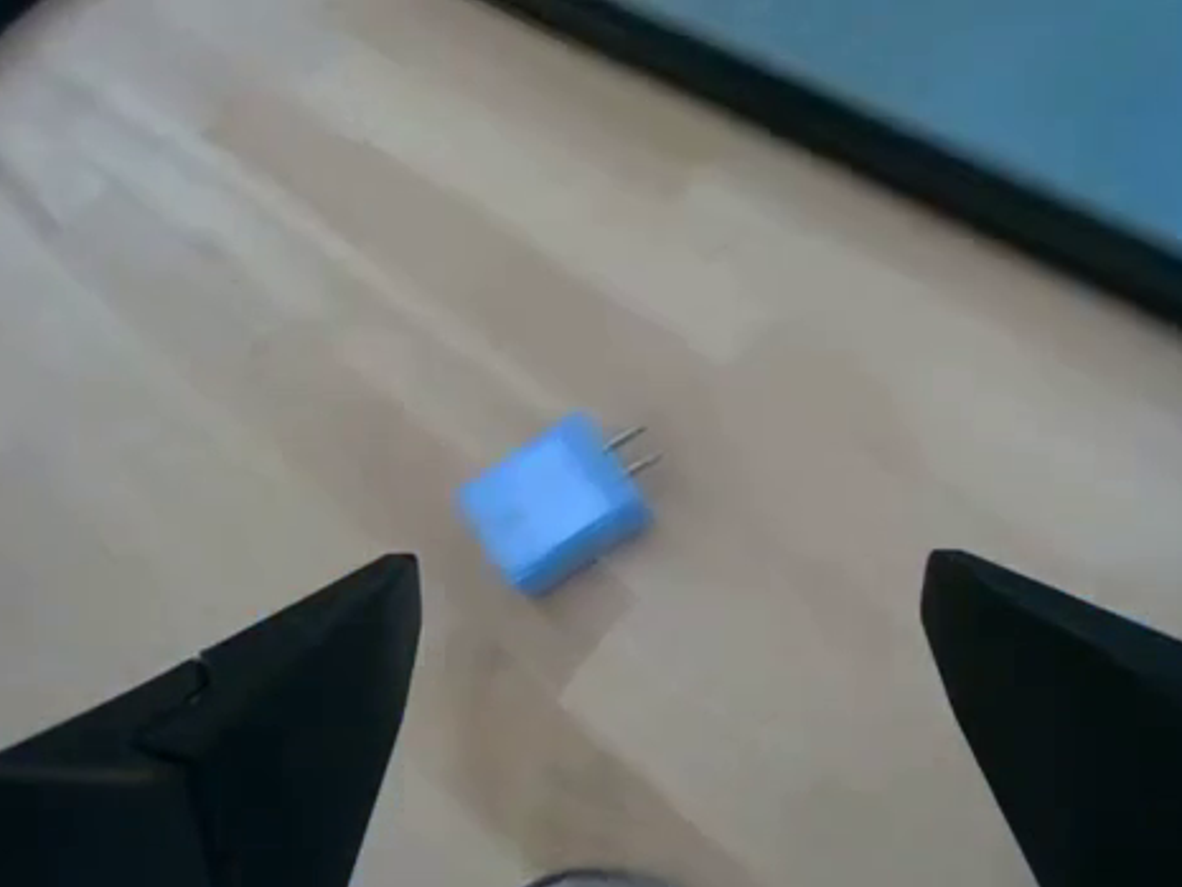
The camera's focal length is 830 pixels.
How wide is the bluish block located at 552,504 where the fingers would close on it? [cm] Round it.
about 6 cm
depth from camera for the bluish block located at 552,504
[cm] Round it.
about 29 cm
